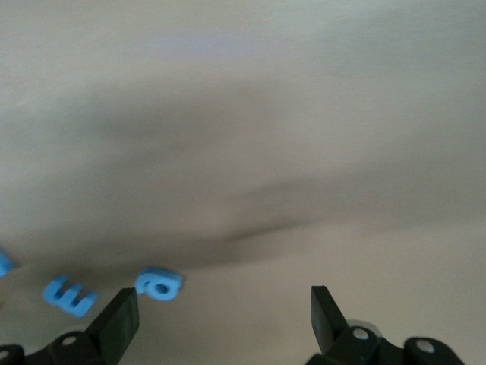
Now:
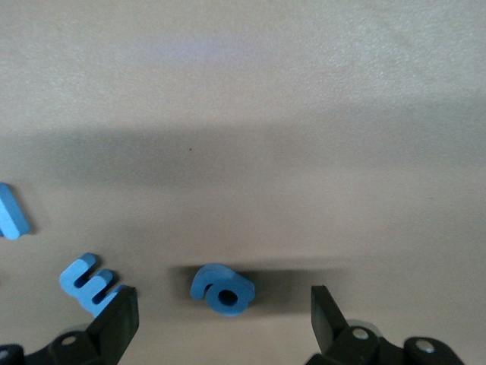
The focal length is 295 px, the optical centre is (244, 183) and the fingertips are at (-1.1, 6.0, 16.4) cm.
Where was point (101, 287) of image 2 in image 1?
[74, 296]
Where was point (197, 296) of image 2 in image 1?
[141, 290]
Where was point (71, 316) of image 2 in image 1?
[58, 320]
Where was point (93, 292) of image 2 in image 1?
[69, 300]
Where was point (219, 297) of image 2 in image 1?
[157, 289]
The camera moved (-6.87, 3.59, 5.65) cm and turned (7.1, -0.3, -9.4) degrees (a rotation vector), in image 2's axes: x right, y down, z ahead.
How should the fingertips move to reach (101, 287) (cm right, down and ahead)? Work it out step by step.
Match in image 1: (74, 296)
Lens distortion: small
Corrected for the turn = (74, 296) rotated by (-7.1, 0.3, 9.4) degrees = (47, 308)
Disparity in x = 47 - 101 = -54 px
Pixels from centre = 47 - 244 = -197 px
Depth = (focal length * move right - pixels from centre * move ahead) / disparity = (295 * (-6.87) - (-197) * 5.65) / (-54) = (-2026.65 - (-1113.05)) / (-54) = -913.6 / (-54) = 16.9 cm
Right of the camera = (x - centre x) * depth / focal length = (101 - 244) * 16.9 / 295 = -8.2 cm
Down from the camera = (y - centre y) * depth / focal length = (287 - 183) * 16.9 / 295 = 6.0 cm
From the fingertips = (right, down, depth) - fingertips = (-8.2, 6.0, 16.9) - (-1.1, 6.0, 16.4) = (-7.1, 0.0, 0.5) cm
Would closing now pinch that exact spot? no
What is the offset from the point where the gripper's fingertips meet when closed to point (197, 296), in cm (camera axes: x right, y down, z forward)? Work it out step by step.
Match in image 1: (141, 290)
Lens distortion: small
Corrected for the turn = (141, 290) rotated by (-7.1, 0.3, 9.4) degrees = (118, 314)
Disparity in x = 118 - 197 = -79 px
Pixels from centre = 118 - 244 = -126 px
Depth = (focal length * move right - pixels from centre * move ahead) / disparity = (295 * (-6.87) - (-126) * 5.65) / (-79) = (-2026.65 - (-711.9)) / (-79) = -1314.75 / (-79) = 16.6 cm
Right of the camera = (x - centre x) * depth / focal length = (197 - 244) * 16.6 / 295 = -2.6 cm
Down from the camera = (y - centre y) * depth / focal length = (296 - 183) * 16.6 / 295 = 6.4 cm
From the fingertips = (right, down, depth) - fingertips = (-2.6, 6.4, 16.6) - (-1.1, 6.0, 16.4) = (-1.5, 0.4, 0.2) cm
Would closing now pinch that exact spot? yes
